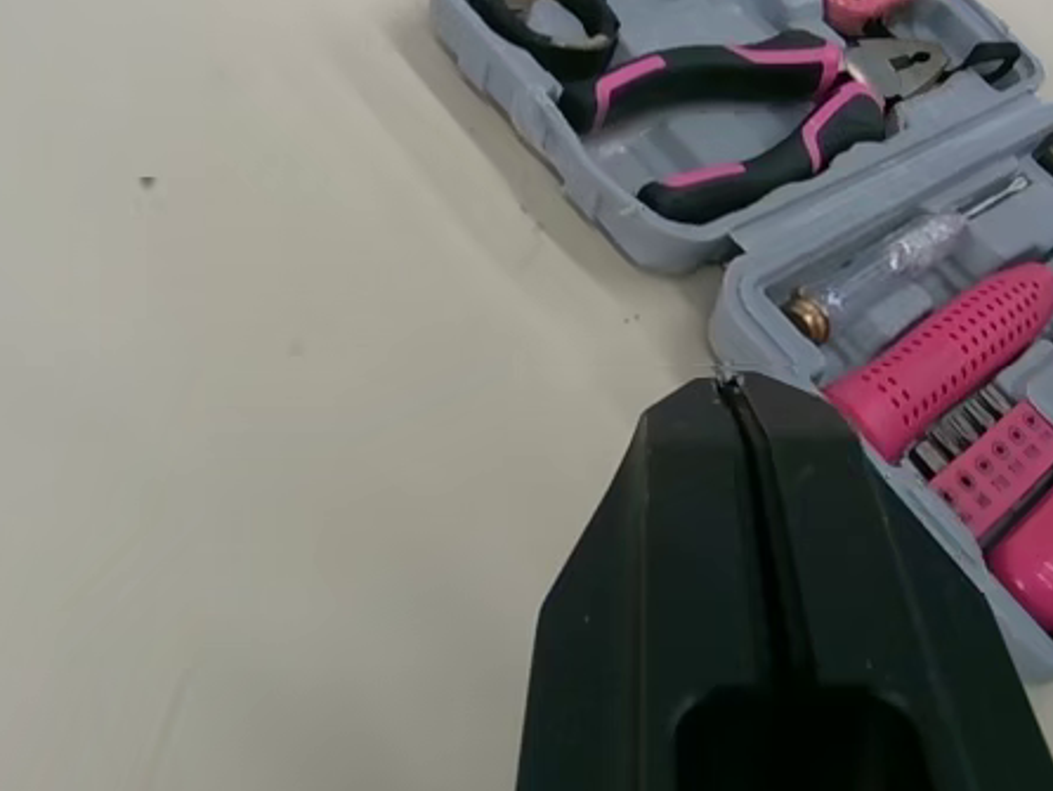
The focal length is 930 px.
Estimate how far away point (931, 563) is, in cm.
6.7
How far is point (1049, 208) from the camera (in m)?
0.279
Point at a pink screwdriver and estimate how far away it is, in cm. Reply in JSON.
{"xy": [891, 397], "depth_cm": 20.5}
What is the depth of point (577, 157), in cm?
22.9
